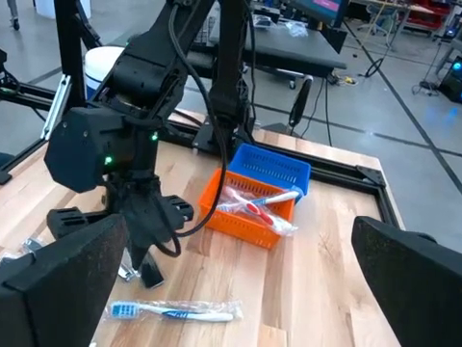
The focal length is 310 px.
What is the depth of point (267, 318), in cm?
43.2
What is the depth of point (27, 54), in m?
3.074
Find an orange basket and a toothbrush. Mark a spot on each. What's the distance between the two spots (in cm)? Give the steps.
Orange basket: at (247, 229), depth ≈ 51.2 cm
Toothbrush: at (126, 309), depth ≈ 40.2 cm
Difference across the image ≈ 18.8 cm
Depth difference = 51.2 − 40.2 = 11.0 cm
Straight-line distance = √(difference across the image² + depth difference²) = √(18.8² + 11.0²) = 21.8 cm
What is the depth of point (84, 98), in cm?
73.8
